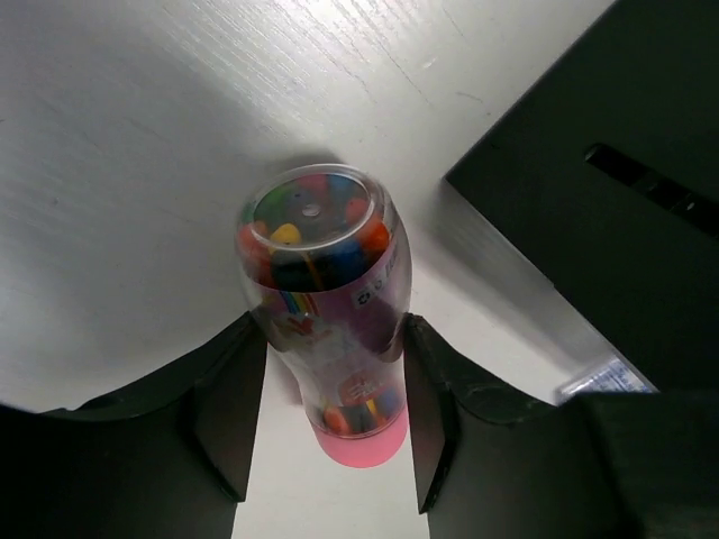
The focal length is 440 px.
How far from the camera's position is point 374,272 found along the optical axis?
4.58 inches

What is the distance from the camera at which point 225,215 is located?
0.137m

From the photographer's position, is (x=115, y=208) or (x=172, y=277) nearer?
(x=115, y=208)

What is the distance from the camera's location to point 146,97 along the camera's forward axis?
0.110 m

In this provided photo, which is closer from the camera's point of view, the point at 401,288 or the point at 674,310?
the point at 674,310

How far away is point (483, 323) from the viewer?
0.220 metres

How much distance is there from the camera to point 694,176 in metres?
0.099

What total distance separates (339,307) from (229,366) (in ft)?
0.106

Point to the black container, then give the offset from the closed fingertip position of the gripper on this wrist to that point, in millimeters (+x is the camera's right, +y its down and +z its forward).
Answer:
(607, 191), offset (71, -38, -38)

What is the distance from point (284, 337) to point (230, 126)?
0.061 metres

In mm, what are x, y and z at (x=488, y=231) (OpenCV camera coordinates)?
(56, -17, 181)

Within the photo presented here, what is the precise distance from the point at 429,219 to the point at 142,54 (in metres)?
0.106

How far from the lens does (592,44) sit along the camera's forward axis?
0.134m

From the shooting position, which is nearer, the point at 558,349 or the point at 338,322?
the point at 338,322

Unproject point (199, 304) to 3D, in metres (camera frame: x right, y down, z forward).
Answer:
(-0.053, 0.011, 0.155)

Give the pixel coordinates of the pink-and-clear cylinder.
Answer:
(320, 281)

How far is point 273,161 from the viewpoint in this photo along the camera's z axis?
0.132 m

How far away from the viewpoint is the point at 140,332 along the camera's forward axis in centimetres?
15.4

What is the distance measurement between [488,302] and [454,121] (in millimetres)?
97
